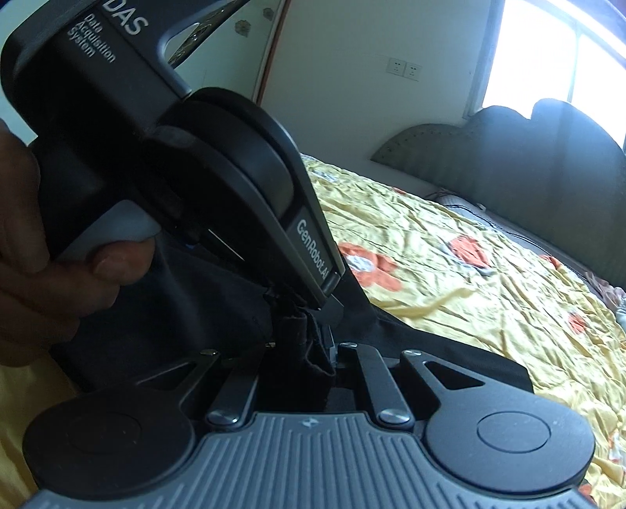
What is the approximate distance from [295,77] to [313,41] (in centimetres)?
25.5

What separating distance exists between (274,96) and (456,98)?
102.6 cm

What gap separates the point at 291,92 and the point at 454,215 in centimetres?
127.9

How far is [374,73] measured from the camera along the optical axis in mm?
1284

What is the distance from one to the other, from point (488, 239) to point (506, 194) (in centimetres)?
88.4

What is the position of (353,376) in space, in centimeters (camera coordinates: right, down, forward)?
(1.3, 3.5, 8.9)

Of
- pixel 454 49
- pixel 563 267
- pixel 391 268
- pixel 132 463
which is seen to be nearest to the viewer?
pixel 132 463

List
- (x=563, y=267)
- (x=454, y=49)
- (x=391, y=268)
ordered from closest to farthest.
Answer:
(x=391, y=268) → (x=563, y=267) → (x=454, y=49)

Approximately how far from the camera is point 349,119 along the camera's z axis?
1.42 m

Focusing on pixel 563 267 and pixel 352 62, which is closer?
pixel 563 267

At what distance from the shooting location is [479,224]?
70.1 cm

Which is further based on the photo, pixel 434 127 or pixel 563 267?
pixel 434 127

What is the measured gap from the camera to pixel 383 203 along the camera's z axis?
559 mm

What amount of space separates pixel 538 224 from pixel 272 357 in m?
1.61

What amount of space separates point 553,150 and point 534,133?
13.4cm

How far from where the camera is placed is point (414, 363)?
0.08m

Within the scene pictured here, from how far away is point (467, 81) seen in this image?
3.673 ft

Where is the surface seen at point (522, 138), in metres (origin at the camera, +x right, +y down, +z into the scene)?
(1.028, -0.636, 1.074)

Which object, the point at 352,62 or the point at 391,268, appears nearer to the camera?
the point at 391,268

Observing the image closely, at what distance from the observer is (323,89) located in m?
1.41

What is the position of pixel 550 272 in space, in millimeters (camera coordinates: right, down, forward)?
(568, 13, 535)

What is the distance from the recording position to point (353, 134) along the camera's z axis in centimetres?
144.3

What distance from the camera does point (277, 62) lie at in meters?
1.43
